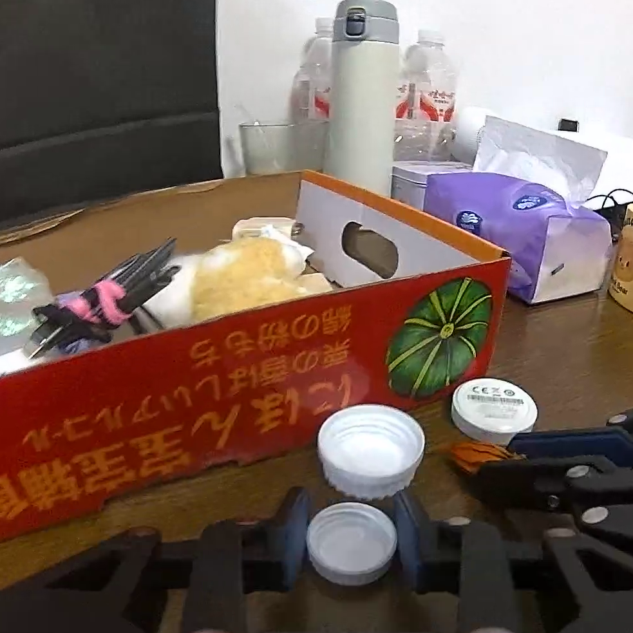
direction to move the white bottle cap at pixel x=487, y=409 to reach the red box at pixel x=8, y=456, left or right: left
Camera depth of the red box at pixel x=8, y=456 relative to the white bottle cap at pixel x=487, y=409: closer.
